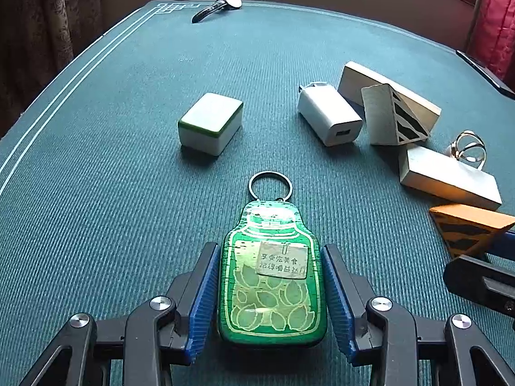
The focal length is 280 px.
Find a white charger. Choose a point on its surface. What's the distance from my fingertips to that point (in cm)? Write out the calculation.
Where the fingertips would meet: pixel (268, 249), depth: about 13.1 cm
White charger: pixel (325, 109), depth: about 18.1 cm
Ahead = object depth - fingertip depth = 18.1 - 13.1 = 5.0 cm
Right of the fingertips: about 3.8 cm
Down from the fingertips: about -7.9 cm
Distance = sqrt(ahead^2 + right^2 + down^2) = sqrt(5.0^2 + 3.8^2 + (-7.9)^2) = 10.1 cm
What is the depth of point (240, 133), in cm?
18.6
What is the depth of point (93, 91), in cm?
20.9
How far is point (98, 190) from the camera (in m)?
0.142
